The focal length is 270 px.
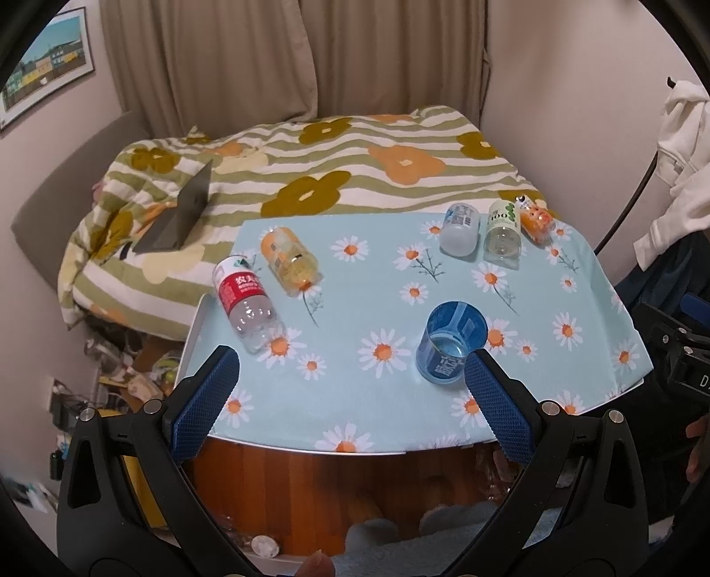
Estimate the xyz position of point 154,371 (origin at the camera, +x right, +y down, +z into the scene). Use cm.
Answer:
(-78.1, 39.4, 81.3)

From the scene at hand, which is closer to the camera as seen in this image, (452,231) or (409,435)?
(409,435)

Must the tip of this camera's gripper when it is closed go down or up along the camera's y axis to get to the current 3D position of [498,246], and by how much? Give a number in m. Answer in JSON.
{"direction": "up", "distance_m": 0.075}

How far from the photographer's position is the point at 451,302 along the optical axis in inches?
10.84

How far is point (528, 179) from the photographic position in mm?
1022

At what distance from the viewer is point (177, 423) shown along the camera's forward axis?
0.201 ft

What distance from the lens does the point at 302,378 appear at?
1.029 ft

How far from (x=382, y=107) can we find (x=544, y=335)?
1.531m

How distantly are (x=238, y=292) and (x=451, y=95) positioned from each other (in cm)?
165.2

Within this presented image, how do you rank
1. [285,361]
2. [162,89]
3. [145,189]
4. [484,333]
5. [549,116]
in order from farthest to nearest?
1. [162,89]
2. [145,189]
3. [549,116]
4. [285,361]
5. [484,333]

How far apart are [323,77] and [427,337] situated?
1506 millimetres

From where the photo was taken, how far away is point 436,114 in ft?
4.099

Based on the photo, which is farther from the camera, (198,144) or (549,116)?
(198,144)

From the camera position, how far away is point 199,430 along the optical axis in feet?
0.240

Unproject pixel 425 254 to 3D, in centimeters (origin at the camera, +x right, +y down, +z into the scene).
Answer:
(11.6, -2.7, 43.1)

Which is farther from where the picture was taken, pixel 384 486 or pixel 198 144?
pixel 198 144

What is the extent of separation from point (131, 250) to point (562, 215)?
64.74 inches

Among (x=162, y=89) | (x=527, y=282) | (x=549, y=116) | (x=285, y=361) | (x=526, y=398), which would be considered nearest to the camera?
(x=526, y=398)

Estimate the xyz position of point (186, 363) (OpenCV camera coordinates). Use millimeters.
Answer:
(-216, 119, 293)

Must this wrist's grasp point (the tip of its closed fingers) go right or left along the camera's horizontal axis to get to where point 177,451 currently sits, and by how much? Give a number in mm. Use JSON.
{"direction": "left", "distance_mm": 54}

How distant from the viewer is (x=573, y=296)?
0.357m

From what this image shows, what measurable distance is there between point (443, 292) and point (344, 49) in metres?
1.445

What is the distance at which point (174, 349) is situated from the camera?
87.2cm

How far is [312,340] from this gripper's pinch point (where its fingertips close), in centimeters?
23.0

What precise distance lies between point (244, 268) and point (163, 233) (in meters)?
0.691

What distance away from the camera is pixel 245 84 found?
117.6 cm

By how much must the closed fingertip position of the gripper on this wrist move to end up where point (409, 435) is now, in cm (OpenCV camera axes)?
(6.2, 14.6, 12.9)
